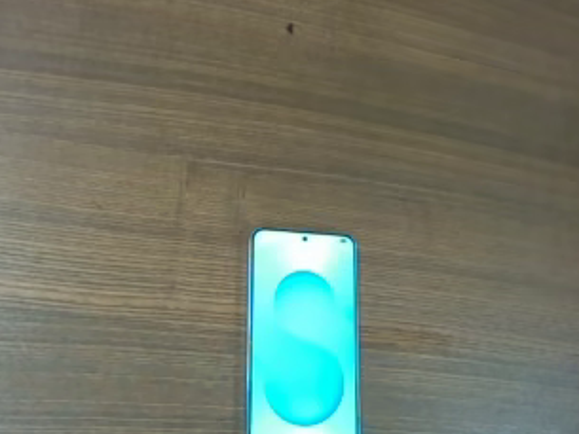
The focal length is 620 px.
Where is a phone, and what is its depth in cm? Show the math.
Position in the image: (304, 345)
Endpoints: (247, 349), (357, 349)
Size in the image = 357 − 247 = 110 px
Real size ≈ 7.0 cm
Distance = focal length × real size / size in the image = 620 × 7.0 / 110 = 39.5 cm
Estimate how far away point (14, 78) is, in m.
0.361
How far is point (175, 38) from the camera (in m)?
0.395
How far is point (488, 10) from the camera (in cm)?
47.5
